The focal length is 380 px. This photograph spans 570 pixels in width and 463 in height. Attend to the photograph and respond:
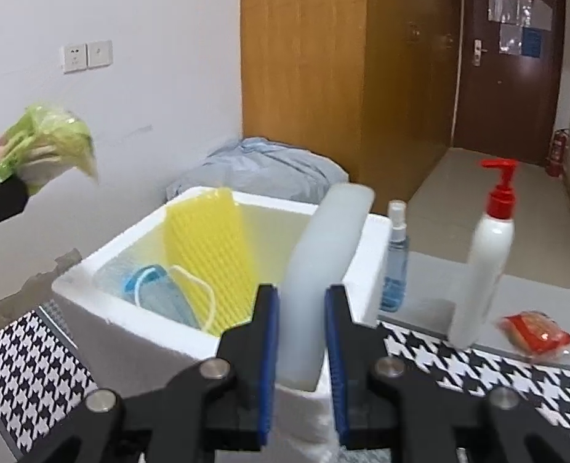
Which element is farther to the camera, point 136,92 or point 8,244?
point 136,92

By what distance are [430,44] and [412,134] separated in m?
0.647

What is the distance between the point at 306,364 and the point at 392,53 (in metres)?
1.681

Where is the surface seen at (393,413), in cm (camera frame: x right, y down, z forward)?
(2.2, 3.8, 6.9)

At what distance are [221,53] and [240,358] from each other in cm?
158.9

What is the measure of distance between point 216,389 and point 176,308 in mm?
182

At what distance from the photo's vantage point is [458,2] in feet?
9.040

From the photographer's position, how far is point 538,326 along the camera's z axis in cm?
34.0

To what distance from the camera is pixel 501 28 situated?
2.753 m

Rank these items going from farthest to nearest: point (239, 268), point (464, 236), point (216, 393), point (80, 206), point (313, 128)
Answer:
point (464, 236), point (313, 128), point (80, 206), point (239, 268), point (216, 393)

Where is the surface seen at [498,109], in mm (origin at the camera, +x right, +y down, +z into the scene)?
(2082, -1152, 3120)

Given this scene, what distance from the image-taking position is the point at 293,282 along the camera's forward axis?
133 mm

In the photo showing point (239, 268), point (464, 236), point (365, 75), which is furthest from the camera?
point (464, 236)

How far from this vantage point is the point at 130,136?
48.00 inches

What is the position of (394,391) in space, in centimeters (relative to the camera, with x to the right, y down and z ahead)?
(2.2, 3.3, 7.1)

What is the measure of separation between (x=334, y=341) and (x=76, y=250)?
4.226ft

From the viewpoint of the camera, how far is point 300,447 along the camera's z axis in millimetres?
171

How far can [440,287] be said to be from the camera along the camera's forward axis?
17.92 inches

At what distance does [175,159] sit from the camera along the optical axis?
1433 millimetres

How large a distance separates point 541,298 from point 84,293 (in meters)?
0.506

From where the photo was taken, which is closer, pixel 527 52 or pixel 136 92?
pixel 136 92

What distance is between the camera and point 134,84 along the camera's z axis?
1158 mm
